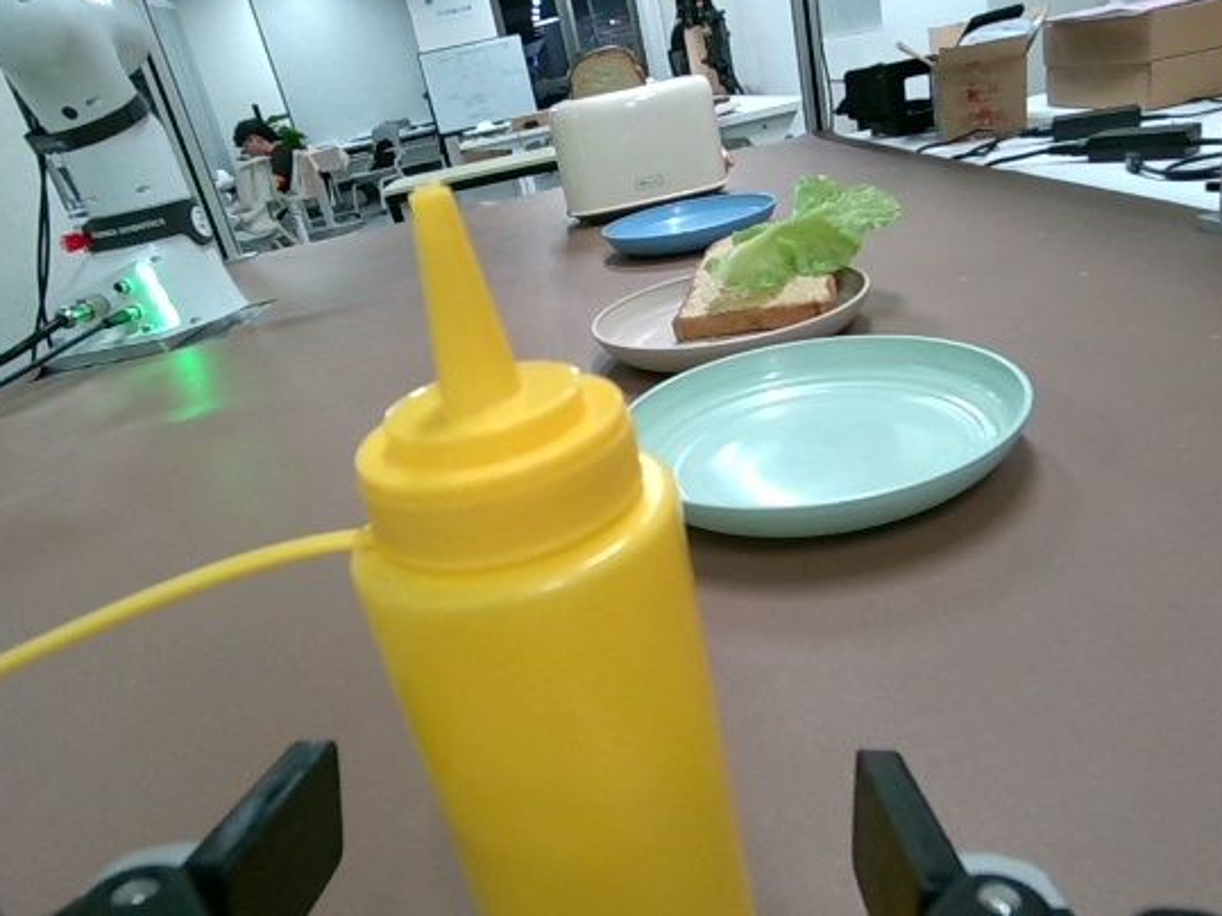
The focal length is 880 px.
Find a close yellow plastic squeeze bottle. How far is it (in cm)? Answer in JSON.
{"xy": [524, 570], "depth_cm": 9.8}
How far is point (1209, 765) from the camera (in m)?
0.223
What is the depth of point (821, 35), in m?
1.636
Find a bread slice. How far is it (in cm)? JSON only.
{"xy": [715, 309], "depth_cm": 61.6}
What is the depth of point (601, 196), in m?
1.204
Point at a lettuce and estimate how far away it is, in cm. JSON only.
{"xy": [817, 241], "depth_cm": 62.3}
